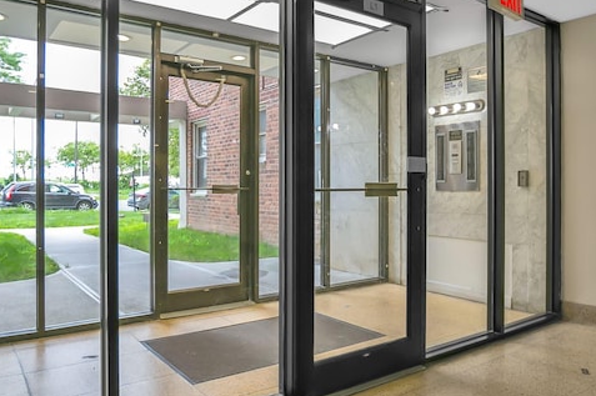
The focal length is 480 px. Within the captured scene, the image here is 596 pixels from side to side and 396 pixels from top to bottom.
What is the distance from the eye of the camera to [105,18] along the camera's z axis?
2.09 metres

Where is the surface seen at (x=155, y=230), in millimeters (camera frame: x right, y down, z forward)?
(-1296, 295, 4301)

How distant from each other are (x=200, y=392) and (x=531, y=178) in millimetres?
3555

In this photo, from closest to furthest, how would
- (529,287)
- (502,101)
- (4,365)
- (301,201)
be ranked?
(301,201)
(4,365)
(502,101)
(529,287)

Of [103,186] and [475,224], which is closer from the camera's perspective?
[103,186]

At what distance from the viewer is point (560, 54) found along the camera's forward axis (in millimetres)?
4446

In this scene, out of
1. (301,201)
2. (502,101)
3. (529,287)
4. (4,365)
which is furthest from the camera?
(529,287)

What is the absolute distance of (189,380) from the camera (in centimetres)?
299

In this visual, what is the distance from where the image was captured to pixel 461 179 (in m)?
4.79

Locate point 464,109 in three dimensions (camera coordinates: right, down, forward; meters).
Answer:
(1.62, -0.87, 4.66)

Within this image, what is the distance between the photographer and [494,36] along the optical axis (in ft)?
12.5

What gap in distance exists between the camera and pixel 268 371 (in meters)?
3.15

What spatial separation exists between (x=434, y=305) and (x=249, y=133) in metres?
2.48

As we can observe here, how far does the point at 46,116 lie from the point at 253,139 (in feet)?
6.35

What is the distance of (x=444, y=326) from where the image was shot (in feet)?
13.3

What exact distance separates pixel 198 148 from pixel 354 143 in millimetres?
1497

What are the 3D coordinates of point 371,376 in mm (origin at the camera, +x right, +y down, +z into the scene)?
(450, 1094, 2943)

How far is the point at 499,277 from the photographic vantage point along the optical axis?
3.81m

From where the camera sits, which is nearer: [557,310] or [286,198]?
[286,198]

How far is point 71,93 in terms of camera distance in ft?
12.0

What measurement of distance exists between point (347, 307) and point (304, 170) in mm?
1978

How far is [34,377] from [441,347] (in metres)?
2.73
